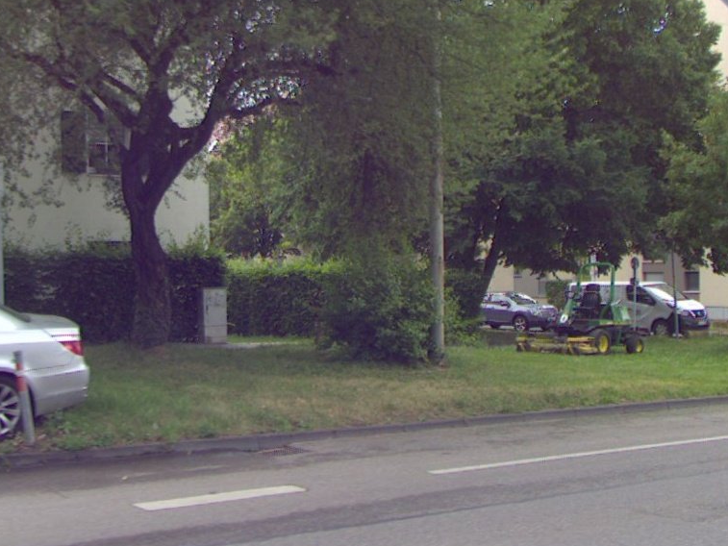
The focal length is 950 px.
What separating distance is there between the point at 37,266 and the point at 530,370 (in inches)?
391

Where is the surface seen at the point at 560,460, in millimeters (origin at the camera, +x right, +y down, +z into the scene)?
(1741, 1648, 8957)

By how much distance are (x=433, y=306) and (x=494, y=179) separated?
10.5m

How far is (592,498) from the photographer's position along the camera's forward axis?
24.5 ft

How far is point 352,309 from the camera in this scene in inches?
611

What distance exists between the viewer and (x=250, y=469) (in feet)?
26.1

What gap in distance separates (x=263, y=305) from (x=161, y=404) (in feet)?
55.2

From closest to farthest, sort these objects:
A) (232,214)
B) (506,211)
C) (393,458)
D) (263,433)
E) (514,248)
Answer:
(393,458)
(263,433)
(506,211)
(514,248)
(232,214)

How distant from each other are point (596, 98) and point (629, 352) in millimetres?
10160

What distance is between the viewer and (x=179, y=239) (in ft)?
73.7

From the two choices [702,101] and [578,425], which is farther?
[702,101]

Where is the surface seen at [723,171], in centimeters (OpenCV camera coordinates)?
(773, -212, 2231)

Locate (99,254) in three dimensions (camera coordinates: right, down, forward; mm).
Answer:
(-5630, -393, 19583)

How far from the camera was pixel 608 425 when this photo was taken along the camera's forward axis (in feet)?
37.5

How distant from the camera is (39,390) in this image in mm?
8816

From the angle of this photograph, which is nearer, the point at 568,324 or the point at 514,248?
the point at 568,324

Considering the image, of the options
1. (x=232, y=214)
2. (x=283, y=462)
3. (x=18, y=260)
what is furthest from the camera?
(x=232, y=214)

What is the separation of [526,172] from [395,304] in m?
11.0

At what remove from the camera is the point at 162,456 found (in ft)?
28.9

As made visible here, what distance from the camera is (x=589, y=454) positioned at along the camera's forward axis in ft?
30.6

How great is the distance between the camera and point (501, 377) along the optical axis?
45.3 ft

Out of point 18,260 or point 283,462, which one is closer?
point 283,462

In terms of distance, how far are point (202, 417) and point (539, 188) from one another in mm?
17637
